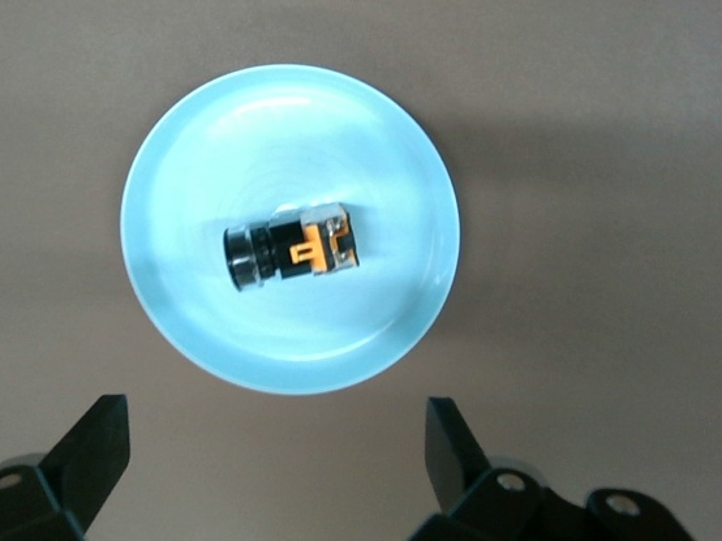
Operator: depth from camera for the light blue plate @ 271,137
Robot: roughly 0.273 meters
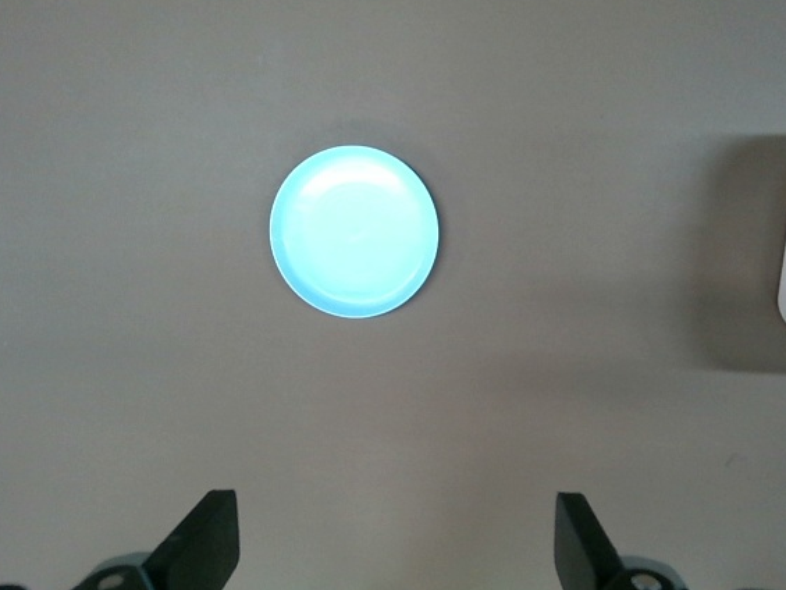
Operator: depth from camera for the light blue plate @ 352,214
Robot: roughly 0.593 meters
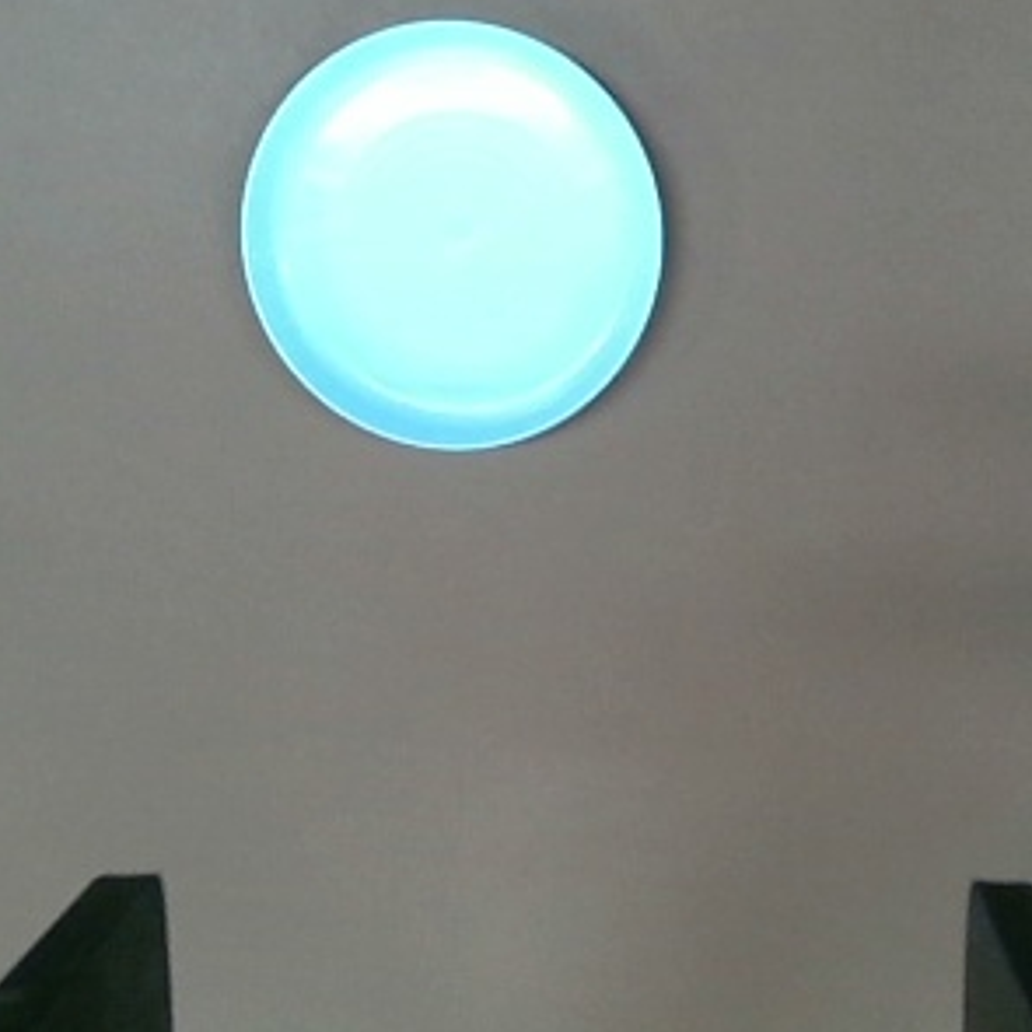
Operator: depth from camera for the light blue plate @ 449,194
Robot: roughly 0.598 meters
